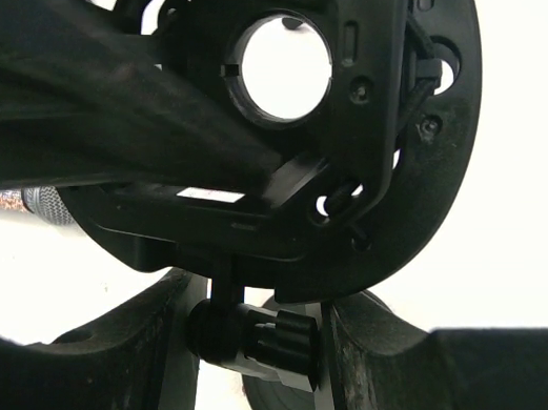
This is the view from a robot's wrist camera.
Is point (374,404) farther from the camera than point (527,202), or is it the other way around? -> point (527,202)
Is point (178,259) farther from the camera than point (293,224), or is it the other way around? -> point (178,259)
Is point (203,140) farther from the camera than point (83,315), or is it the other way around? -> point (83,315)
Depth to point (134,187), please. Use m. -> 0.098
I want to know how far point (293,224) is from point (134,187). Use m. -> 0.041
